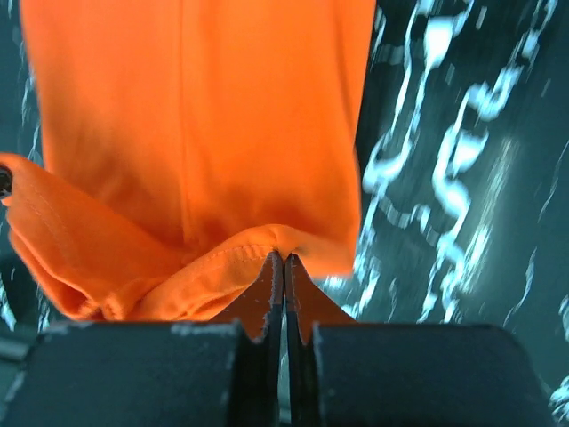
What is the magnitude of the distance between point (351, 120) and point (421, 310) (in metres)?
0.133

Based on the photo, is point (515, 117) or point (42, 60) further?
point (42, 60)

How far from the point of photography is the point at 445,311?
22.8cm

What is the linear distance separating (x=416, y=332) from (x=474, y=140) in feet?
0.633

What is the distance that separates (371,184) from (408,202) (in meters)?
0.025

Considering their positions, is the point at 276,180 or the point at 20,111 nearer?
the point at 276,180

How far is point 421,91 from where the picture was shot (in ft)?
0.626

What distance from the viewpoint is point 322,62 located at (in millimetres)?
188

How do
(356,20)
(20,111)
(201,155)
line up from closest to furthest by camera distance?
1. (356,20)
2. (201,155)
3. (20,111)

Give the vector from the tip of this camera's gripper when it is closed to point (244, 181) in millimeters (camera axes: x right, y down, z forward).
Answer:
(-24, -41, 60)

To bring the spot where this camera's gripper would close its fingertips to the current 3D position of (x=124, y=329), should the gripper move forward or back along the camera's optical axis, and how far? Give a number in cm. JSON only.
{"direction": "back", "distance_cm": 11.5}

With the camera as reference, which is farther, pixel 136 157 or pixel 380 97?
pixel 136 157

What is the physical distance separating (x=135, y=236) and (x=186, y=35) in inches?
4.66

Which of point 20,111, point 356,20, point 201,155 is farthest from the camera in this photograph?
point 20,111

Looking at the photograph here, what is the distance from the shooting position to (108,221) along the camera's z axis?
0.194 meters

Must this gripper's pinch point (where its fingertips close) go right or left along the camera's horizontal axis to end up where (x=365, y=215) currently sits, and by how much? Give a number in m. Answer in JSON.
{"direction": "right", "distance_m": 0.050}

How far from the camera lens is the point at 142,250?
201mm

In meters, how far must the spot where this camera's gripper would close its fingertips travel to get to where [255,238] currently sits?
0.017

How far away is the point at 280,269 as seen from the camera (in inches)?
4.90

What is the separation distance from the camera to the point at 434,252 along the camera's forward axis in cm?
21.7

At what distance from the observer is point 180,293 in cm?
16.6

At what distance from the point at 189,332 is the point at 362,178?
0.617 ft

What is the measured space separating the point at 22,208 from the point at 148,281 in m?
0.069

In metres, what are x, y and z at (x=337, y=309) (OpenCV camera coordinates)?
(0.013, 0.024, 0.089)

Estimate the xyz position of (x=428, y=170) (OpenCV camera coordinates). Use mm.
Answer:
(82, -27, 203)

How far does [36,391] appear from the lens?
0.030 meters

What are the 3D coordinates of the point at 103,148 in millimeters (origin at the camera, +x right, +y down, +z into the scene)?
(-118, -44, 222)
